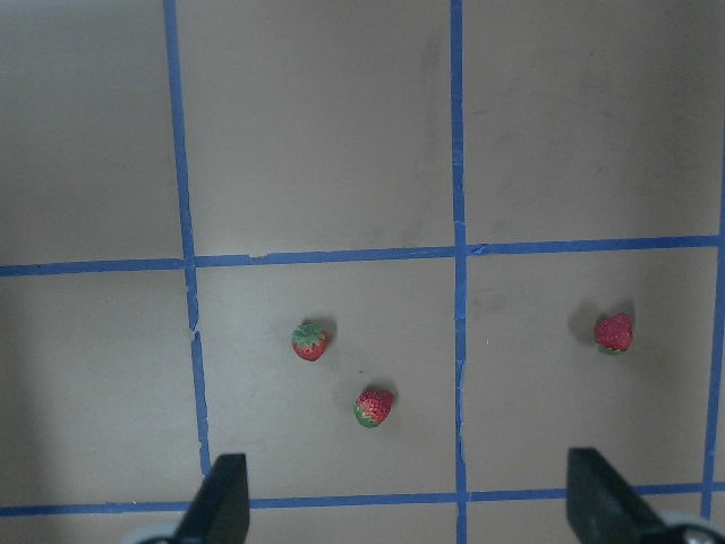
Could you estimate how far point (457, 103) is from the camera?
About 0.451 m.
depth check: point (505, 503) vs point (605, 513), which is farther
Point (505, 503).
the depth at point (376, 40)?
About 0.443 m.
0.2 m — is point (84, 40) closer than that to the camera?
No.
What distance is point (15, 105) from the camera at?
About 0.453 m.
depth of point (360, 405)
About 0.469 m.
